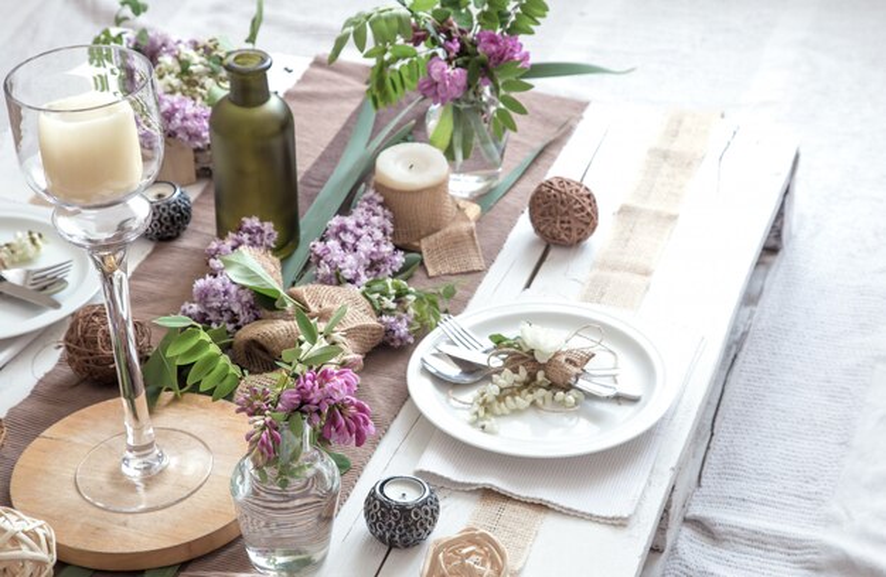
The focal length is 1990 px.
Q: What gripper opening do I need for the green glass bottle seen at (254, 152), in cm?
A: 8.0 centimeters
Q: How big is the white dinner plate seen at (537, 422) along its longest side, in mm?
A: 242 millimeters
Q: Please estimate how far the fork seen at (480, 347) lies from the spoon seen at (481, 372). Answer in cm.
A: 3.0 centimeters
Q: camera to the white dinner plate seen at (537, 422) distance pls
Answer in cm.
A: 178.1 centimeters
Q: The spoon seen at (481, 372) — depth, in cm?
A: 182.4 centimeters
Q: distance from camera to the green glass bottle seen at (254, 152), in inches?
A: 75.9 inches
